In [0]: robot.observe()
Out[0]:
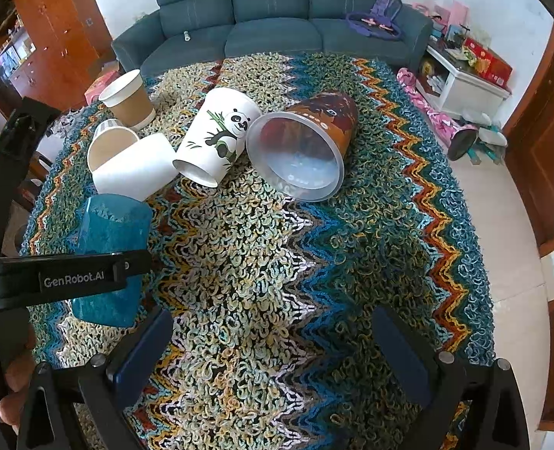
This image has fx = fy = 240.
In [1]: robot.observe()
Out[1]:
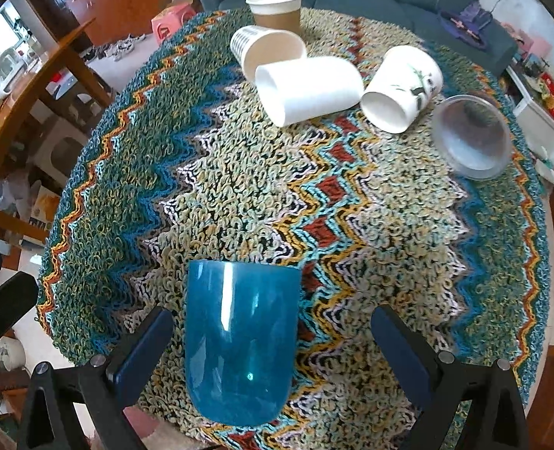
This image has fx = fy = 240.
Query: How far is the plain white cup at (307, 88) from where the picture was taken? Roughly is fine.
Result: approximately 176 millimeters
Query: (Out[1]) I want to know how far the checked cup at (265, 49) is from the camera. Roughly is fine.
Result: approximately 188 millimeters
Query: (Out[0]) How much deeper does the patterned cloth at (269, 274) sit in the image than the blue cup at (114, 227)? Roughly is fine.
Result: approximately 48 millimeters
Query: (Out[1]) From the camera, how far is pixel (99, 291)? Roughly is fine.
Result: approximately 178 millimeters
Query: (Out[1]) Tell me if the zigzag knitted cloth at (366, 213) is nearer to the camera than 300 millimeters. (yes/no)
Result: yes
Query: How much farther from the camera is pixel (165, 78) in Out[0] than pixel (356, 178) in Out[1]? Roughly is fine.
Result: 180 millimeters
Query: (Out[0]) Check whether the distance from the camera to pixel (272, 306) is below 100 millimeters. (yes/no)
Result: no
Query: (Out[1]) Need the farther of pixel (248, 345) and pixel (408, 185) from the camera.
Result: pixel (408, 185)
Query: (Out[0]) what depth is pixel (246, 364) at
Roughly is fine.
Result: approximately 161 millimeters
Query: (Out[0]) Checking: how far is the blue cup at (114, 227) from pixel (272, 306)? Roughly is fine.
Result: approximately 137 millimeters
